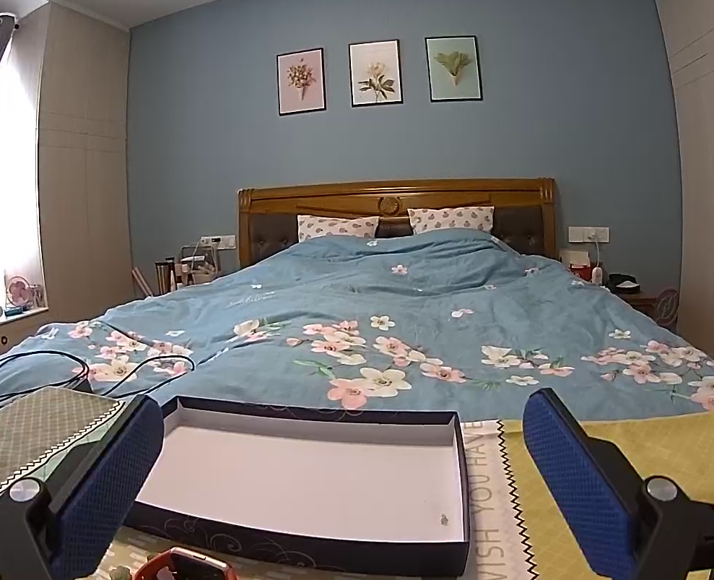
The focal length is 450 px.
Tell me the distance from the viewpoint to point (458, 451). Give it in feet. 1.2 feet
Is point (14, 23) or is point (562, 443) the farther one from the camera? point (14, 23)
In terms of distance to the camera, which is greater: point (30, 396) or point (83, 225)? point (83, 225)
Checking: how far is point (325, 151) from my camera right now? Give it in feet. 8.2 feet
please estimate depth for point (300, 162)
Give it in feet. 8.3 feet
